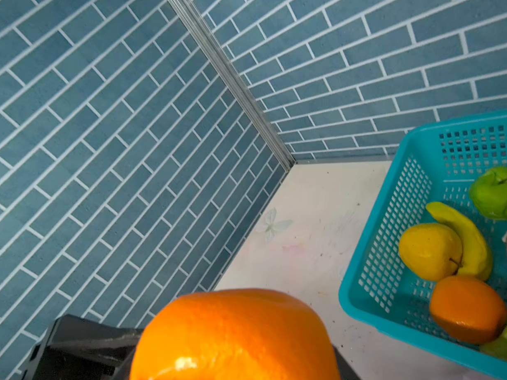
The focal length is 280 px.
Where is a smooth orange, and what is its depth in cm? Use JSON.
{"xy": [235, 369], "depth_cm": 6.7}
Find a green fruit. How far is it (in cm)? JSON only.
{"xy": [500, 189], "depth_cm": 39.2}
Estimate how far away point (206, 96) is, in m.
0.771
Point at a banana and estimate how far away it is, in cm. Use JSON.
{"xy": [477, 256], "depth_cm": 38.2}
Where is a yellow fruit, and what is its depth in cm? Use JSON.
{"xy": [431, 245], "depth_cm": 39.1}
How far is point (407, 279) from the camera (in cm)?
44.5
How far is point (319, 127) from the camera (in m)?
0.760
